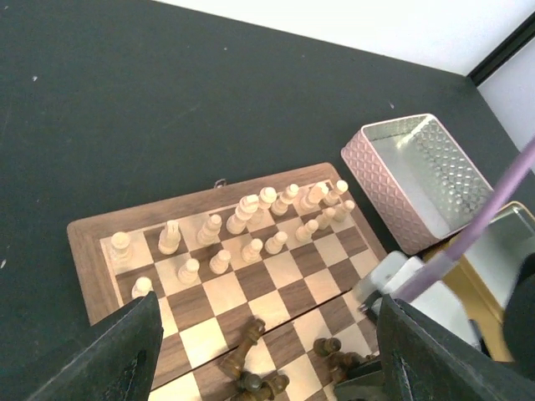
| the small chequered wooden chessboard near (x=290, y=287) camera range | 0.30 metres |
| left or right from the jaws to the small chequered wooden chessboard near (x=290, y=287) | right |
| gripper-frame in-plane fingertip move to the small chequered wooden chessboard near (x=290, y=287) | 0.02 metres to the right, then 0.13 metres down |
